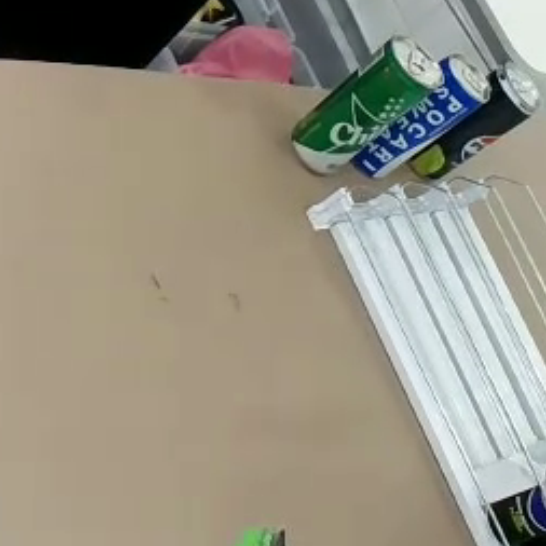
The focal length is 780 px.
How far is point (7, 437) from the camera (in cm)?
36.3
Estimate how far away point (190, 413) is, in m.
0.454
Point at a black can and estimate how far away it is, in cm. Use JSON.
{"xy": [514, 104], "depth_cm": 68.9}
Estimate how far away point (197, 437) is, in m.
0.450
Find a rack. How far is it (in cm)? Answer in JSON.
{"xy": [460, 268], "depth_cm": 73.3}
